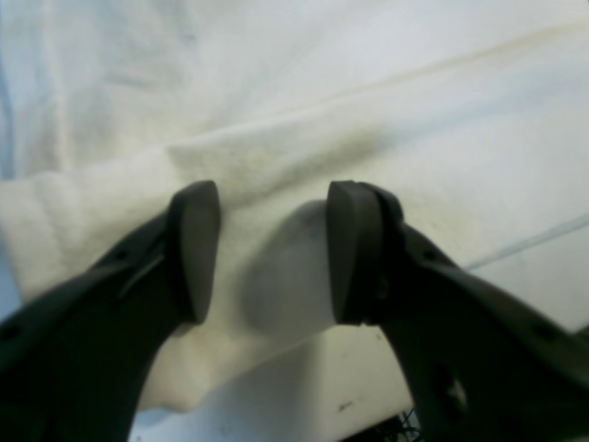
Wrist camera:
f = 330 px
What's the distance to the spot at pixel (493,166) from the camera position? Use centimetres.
About 15.9 cm.

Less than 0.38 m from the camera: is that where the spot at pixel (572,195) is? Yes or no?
Yes.

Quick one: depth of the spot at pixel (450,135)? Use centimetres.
About 15.8 cm.

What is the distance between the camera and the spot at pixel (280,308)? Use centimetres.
About 13.1 cm.

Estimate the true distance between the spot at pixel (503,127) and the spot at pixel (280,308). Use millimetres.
About 133 mm.

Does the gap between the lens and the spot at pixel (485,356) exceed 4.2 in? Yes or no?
No.

